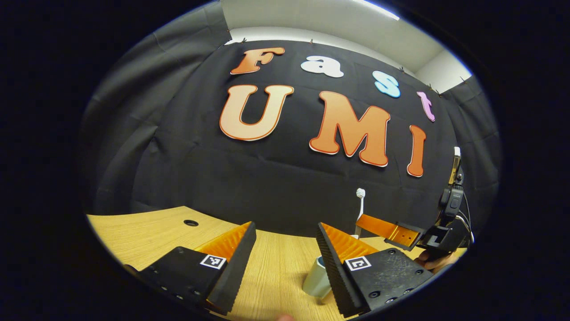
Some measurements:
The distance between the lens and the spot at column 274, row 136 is 57 cm.
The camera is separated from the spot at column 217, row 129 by 58 cm.
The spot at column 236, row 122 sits 58 cm from the camera.
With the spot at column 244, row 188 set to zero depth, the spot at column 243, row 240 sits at -45 cm.
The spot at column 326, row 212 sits 54 cm from the camera.
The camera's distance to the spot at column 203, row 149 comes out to 57 cm.
